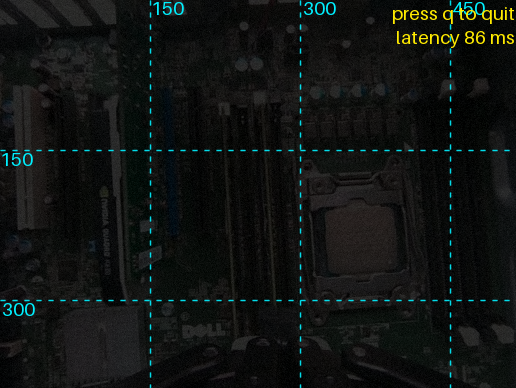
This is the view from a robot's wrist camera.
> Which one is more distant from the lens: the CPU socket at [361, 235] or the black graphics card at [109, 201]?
The CPU socket
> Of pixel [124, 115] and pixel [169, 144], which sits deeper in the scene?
Pixel [169, 144]
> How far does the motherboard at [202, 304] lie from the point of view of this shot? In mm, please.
~199 millimetres
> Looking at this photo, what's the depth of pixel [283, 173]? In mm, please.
~203 millimetres
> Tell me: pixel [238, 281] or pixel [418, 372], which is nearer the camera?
Pixel [418, 372]
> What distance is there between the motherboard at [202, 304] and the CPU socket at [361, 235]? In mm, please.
~107 millimetres
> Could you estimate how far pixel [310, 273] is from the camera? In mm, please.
~198 millimetres
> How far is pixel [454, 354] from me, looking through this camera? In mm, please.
~199 millimetres
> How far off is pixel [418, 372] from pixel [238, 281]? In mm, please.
~121 millimetres
